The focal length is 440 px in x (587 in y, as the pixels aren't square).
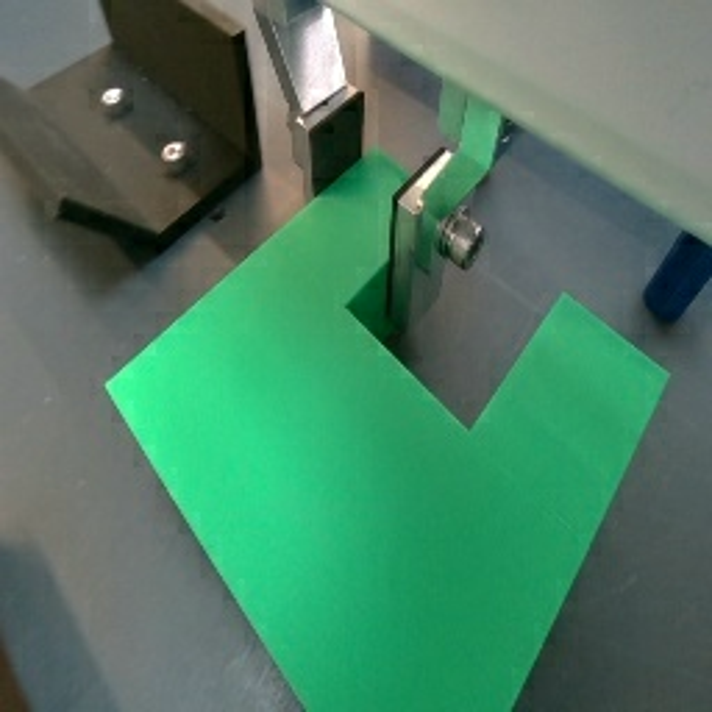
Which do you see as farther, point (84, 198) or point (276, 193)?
point (276, 193)

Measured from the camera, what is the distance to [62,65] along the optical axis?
246 millimetres

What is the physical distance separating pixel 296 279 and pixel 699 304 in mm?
164

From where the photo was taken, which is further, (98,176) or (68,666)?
(98,176)

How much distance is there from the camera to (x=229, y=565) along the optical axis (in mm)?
93

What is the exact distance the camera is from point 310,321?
4.64 inches

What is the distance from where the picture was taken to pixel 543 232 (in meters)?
0.19

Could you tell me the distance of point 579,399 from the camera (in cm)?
10.6

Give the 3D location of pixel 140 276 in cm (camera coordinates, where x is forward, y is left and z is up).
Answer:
(17.7, 8.5, 2.4)

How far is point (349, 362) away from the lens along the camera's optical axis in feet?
0.36

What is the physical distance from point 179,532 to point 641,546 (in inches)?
5.57

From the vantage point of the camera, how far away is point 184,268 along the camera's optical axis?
17.9cm

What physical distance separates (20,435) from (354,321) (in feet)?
0.39

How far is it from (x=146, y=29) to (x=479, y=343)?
19.1cm

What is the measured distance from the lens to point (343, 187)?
0.464ft

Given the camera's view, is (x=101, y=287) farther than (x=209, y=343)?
Yes

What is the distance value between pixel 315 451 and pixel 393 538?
0.02m

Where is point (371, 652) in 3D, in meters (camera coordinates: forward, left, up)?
(0.085, -0.005, -0.044)

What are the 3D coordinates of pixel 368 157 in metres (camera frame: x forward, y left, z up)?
(0.147, -0.007, 0.051)

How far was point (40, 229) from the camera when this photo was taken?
188 mm

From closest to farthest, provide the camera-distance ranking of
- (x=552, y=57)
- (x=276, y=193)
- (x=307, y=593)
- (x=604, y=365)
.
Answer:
(x=552, y=57) → (x=307, y=593) → (x=604, y=365) → (x=276, y=193)

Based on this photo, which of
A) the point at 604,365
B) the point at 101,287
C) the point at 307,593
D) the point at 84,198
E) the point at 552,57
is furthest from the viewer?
the point at 101,287

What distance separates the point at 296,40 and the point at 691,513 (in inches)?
6.35
